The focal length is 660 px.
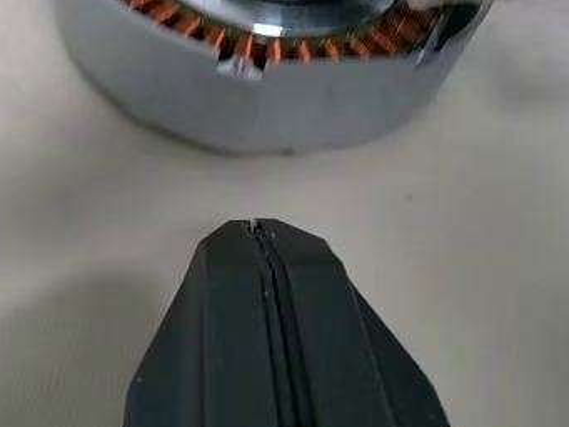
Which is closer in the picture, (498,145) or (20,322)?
(20,322)

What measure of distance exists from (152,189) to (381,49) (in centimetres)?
5.2

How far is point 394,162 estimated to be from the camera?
14.6 centimetres

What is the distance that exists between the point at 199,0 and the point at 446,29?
0.163 ft

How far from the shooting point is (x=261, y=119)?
0.407ft

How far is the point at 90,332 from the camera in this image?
0.108 meters

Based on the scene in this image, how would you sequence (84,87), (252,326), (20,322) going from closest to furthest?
(252,326) < (20,322) < (84,87)

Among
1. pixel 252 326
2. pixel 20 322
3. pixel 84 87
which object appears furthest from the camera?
pixel 84 87

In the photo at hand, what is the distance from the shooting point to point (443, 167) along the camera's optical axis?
0.148 m

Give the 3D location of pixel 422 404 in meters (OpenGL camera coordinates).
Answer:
(0.013, -0.018, -0.066)

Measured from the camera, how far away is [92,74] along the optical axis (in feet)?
0.435

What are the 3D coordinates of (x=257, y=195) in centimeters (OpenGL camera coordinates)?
(-0.6, 0.4, -13.3)

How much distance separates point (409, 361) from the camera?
7.0 cm

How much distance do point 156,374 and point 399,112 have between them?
3.42 inches

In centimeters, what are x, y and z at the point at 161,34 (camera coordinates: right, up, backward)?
(-2.1, 3.1, -11.1)

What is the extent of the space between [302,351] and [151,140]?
8.0 centimetres

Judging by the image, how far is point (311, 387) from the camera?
2.44 inches

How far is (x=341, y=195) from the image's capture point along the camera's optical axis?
5.44 inches

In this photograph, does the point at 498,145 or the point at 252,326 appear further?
the point at 498,145

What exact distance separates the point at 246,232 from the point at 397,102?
5.4cm

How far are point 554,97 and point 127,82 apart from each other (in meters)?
0.104

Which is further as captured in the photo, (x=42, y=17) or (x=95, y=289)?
(x=42, y=17)

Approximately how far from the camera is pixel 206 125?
126 mm
